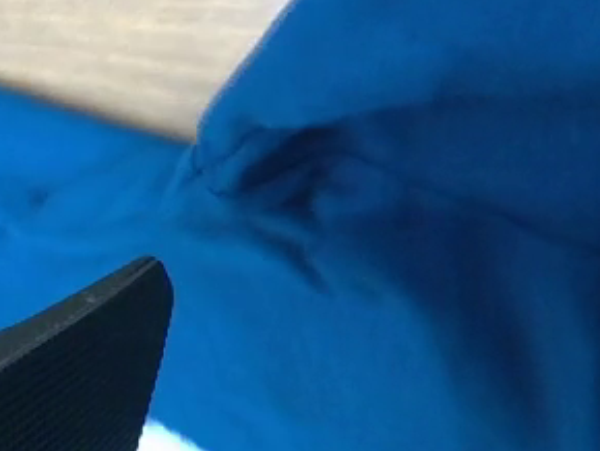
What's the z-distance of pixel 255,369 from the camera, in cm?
~21.1 cm
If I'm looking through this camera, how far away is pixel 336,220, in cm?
~18.1 cm
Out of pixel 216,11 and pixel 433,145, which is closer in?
pixel 433,145
